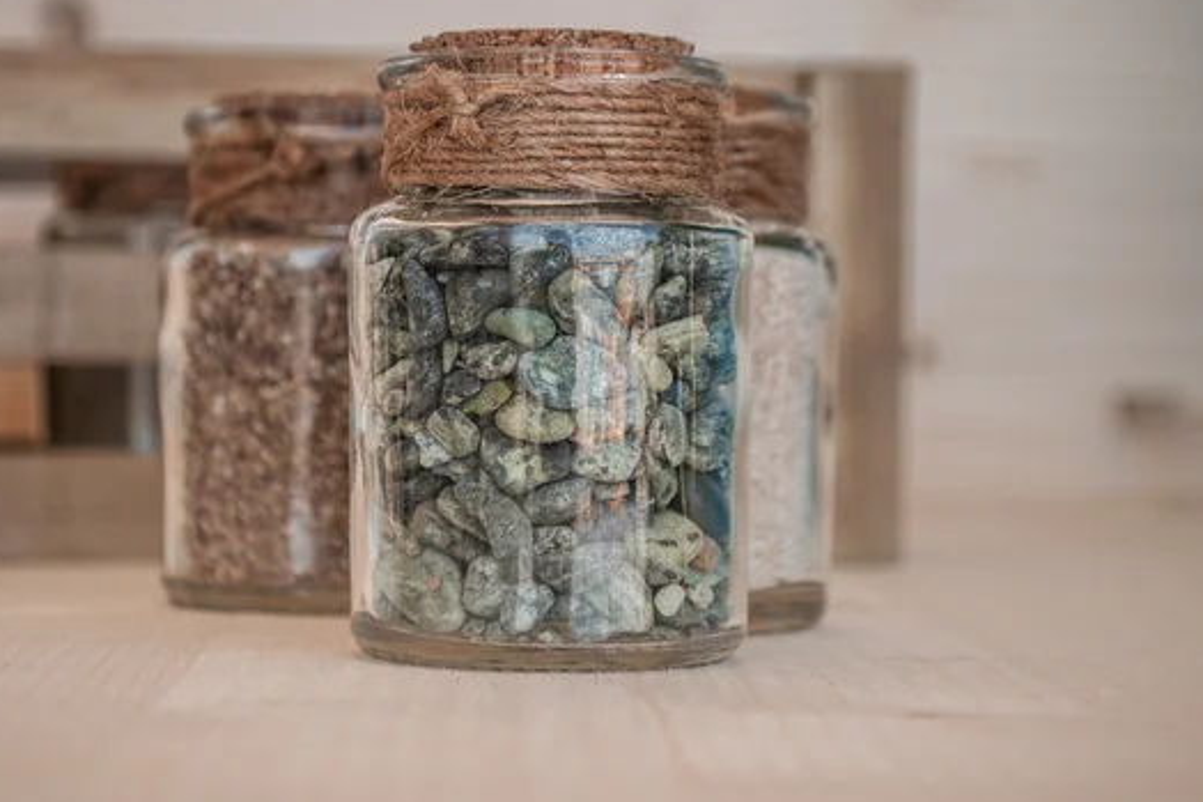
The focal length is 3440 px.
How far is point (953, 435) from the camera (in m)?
0.992
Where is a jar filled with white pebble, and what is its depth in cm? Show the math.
Position in the image: (784, 357)
Edges: (770, 90), (793, 628)
Size in the image = √((793 − 770)² + (628 − 90)²) = 538 px
Real size ≈ 10.7 cm
Depth = focal length × real size / size in the image = 3440 × 10.7 / 538 = 68.4 cm
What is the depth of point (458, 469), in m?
0.595
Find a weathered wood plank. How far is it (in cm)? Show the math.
Position in the image: (864, 297)
Edges: (859, 72), (873, 559)
Size in the image = √((873 − 859)² + (559 − 72)²) = 487 px
Real size ≈ 11.9 cm
Depth = focal length × real size / size in the image = 3440 × 11.9 / 487 = 84.1 cm
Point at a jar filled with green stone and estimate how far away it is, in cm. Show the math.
Position in the image: (547, 361)
Edges: (547, 665), (552, 31)
Size in the image = √((552 − 547)² + (665 − 31)²) = 634 px
Real size ≈ 11.1 cm
Depth = focal length × real size / size in the image = 3440 × 11.1 / 634 = 60.2 cm
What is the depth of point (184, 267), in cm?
70.4
